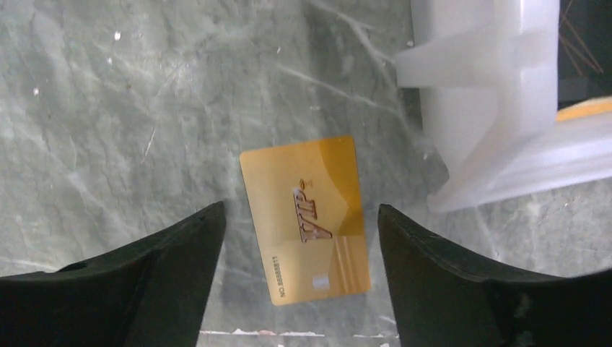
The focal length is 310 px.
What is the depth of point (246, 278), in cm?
16.4
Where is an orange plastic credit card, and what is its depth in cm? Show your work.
Location: (300, 175)
Edge pixels: (255, 229), (362, 212)
Apparent span = sqrt((362 - 255)^2 + (229 - 212)^2) = 108 px
Actual span ≈ 5.4 cm
Depth = focal length * actual span / apparent span = 310 * 5.4 / 108 = 15.5 cm
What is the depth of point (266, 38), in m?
0.134
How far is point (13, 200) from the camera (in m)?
0.148
